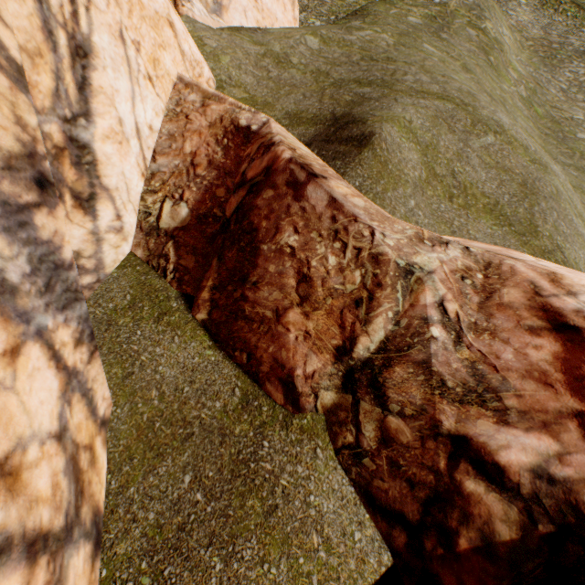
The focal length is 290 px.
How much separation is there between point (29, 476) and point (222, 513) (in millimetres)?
2028

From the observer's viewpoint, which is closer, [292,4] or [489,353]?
[489,353]

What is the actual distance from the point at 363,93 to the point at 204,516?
12.6 meters

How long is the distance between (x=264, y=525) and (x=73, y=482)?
2.21 meters

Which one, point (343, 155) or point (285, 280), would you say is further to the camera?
point (343, 155)

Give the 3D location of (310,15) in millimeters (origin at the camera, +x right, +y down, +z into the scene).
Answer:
(2302, -35833, 37781)

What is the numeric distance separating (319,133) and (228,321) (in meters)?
6.89

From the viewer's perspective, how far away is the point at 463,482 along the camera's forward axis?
10.6 feet

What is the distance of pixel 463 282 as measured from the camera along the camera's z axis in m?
4.66

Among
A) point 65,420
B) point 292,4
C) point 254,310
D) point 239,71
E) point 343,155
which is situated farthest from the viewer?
point 292,4

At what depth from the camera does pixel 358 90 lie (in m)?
10.9

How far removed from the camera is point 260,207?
5.26 meters

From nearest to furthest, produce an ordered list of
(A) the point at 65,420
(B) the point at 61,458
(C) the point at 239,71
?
(B) the point at 61,458 → (A) the point at 65,420 → (C) the point at 239,71

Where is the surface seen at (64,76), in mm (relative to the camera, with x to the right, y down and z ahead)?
(-3895, -3692, 4996)

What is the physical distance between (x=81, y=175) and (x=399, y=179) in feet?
22.5

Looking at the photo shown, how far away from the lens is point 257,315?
484 cm

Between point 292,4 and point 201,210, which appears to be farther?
point 292,4

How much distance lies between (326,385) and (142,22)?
30.3ft

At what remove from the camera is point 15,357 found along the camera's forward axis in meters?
2.96

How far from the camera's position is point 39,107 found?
451 cm

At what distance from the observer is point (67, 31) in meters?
5.01

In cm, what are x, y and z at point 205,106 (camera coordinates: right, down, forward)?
(-240, -512, 805)

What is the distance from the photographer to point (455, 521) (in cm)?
316
